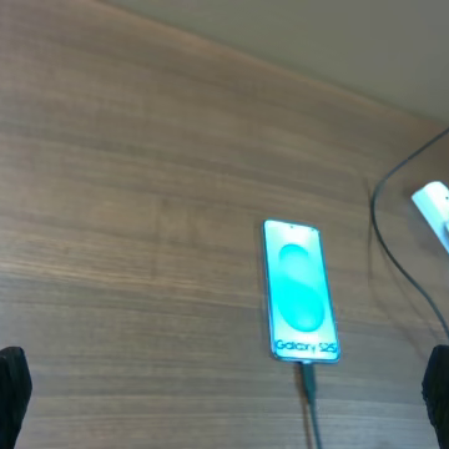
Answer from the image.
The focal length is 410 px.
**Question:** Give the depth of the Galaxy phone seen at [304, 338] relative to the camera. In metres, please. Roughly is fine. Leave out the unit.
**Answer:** 0.38

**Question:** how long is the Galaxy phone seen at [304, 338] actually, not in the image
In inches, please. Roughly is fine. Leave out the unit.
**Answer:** 6

